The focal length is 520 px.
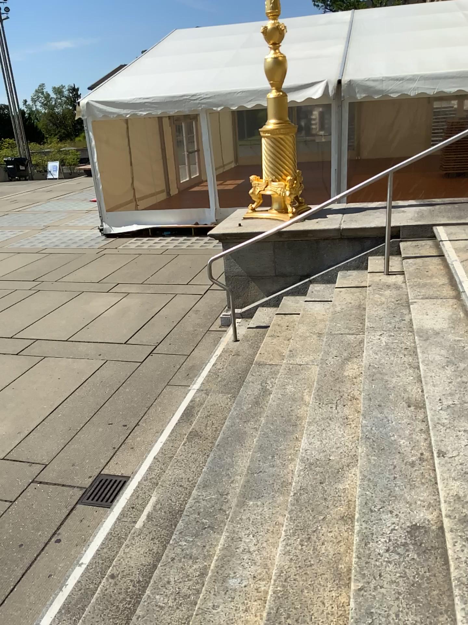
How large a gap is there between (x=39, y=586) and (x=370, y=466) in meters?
1.91

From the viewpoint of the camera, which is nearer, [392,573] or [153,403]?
[392,573]

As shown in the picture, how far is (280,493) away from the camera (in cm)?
258

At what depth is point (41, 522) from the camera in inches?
131

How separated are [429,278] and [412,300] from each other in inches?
21.4

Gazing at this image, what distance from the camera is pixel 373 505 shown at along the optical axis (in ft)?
6.87

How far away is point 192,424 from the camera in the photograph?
3840 mm

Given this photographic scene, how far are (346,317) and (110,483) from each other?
2.30 meters

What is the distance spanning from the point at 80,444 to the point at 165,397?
800 mm

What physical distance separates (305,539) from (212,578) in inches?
17.1

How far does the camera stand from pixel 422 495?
83.1 inches

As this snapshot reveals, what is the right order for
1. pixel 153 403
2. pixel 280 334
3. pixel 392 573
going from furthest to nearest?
pixel 280 334 > pixel 153 403 > pixel 392 573

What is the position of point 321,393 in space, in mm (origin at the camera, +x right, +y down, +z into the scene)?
(567, 557, 3305)

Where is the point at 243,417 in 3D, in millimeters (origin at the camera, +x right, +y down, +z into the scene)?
(75, 778, 3605)

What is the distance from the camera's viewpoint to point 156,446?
12.2 ft

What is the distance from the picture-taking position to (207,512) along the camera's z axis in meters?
2.74

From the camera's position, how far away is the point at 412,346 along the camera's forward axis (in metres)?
3.21

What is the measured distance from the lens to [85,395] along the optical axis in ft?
15.6

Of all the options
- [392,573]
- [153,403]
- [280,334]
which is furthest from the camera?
[280,334]

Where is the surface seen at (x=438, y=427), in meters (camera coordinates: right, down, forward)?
(0.94, 0.55, 2.37)

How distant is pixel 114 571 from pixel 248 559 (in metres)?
0.83

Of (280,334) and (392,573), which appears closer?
(392,573)
